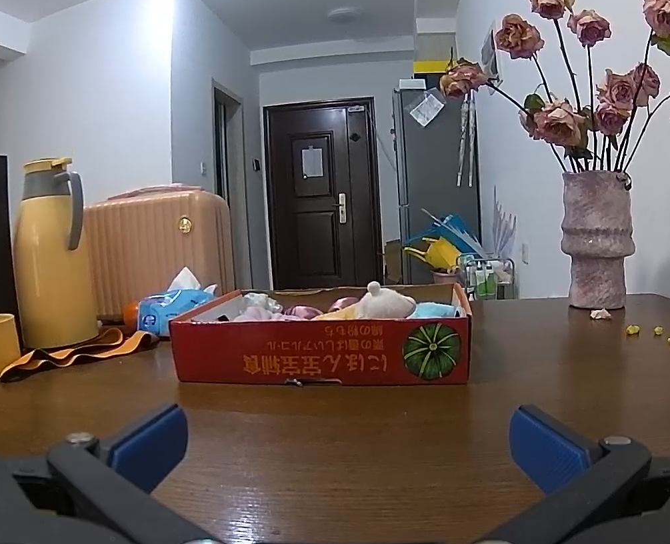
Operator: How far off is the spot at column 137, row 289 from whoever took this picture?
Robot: About 878 mm.
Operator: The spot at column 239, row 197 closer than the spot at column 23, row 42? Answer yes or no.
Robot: No.
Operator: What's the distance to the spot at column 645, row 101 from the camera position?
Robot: About 668 mm.
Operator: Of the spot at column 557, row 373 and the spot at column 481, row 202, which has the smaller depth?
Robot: The spot at column 557, row 373.
